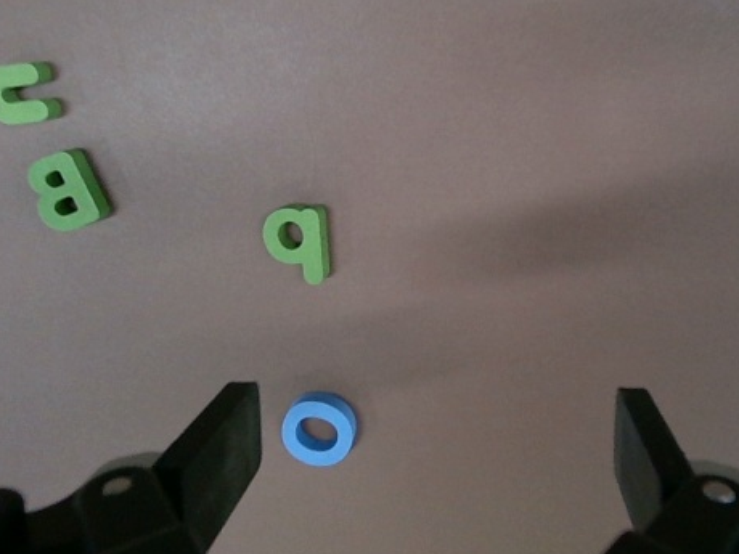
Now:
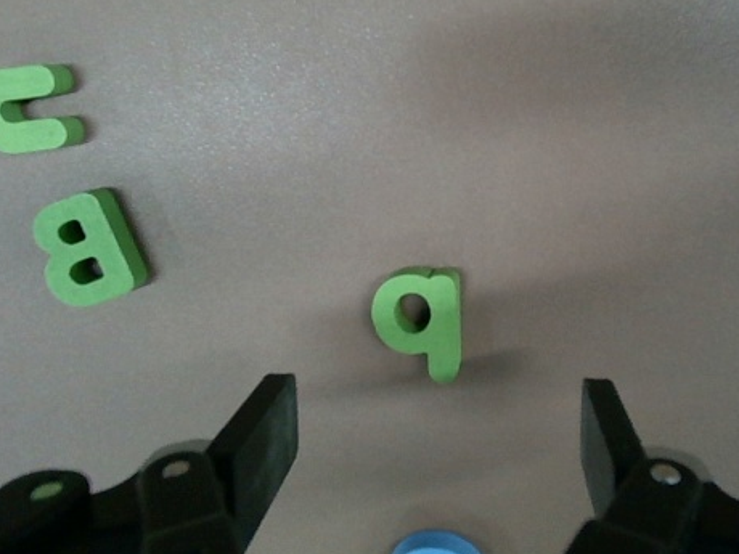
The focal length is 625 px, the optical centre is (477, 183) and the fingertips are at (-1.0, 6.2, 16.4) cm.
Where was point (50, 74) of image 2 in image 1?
[35, 69]
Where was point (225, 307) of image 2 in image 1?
[165, 232]
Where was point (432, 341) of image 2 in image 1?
[305, 255]
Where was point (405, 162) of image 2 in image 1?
[285, 131]
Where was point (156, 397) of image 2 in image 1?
[120, 296]
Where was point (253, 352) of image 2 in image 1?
[185, 264]
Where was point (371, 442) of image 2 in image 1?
[269, 325]
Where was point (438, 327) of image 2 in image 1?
[309, 245]
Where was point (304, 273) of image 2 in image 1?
[217, 208]
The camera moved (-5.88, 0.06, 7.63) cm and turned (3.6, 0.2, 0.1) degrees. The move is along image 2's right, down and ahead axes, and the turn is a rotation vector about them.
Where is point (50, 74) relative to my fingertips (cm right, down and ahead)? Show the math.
Same point in image 1: (35, 69)
Lens distortion: small
Corrected for the turn = (35, 69) rotated by (-3.6, -0.2, -0.1) degrees = (36, 110)
Disparity in y = 110 - 74 = 36 px
Pixels from centre = 110 - 183 = -73 px
Depth = (focal length * move down - pixels from centre * move ahead) / disparity = (625 * 0.06 - (-73) * 7.63) / 36 = (37.5 - (-556.99)) / 36 = 594.49 / 36 = 16.5 cm
Right of the camera = (x - centre x) * depth / focal length = (50 - 477) * 16.5 / 625 = -11.3 cm
Down from the camera = (y - centre y) * depth / focal length = (74 - 183) * 16.5 / 625 = -2.9 cm
From the fingertips = (right, down, depth) - fingertips = (-11.3, -2.9, 16.5) - (-1.0, 6.2, 16.4) = (-10.3, -9.1, 0.1) cm
Between the fingers? no
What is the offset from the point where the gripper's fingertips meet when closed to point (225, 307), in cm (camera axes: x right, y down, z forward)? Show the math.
Same point in image 1: (165, 232)
Lens distortion: small
Corrected for the turn = (165, 232) rotated by (-3.6, -0.2, -0.1) degrees = (160, 272)
Disparity in x = 160 - 225 = -65 px
Pixels from centre = 160 - 477 = -317 px
Depth = (focal length * move right - pixels from centre * move ahead) / disparity = (625 * (-5.88) - (-317) * 7.63) / (-65) = (-3675 - (-2418.71)) / (-65) = -1256.29 / (-65) = 19.3 cm
Right of the camera = (x - centre x) * depth / focal length = (225 - 477) * 19.3 / 625 = -7.8 cm
Down from the camera = (y - centre y) * depth / focal length = (307 - 183) * 19.3 / 625 = 3.8 cm
From the fingertips = (right, down, depth) - fingertips = (-7.8, 3.8, 19.3) - (-1.0, 6.2, 16.4) = (-6.8, -2.4, 2.9) cm
Between the fingers? no
